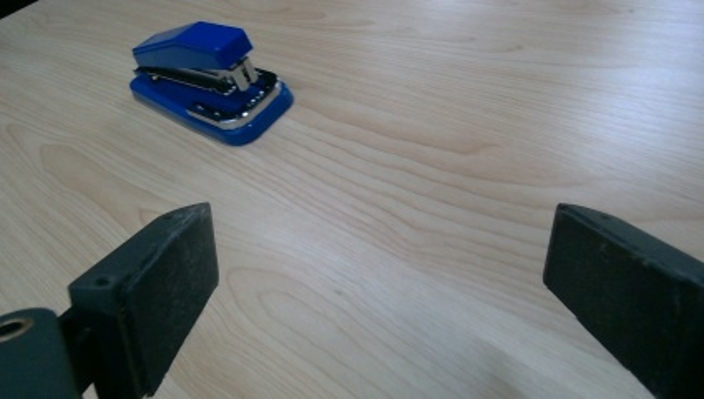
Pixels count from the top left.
required jaw opening for the blue stapler @ x=198, y=82 (mm): 104
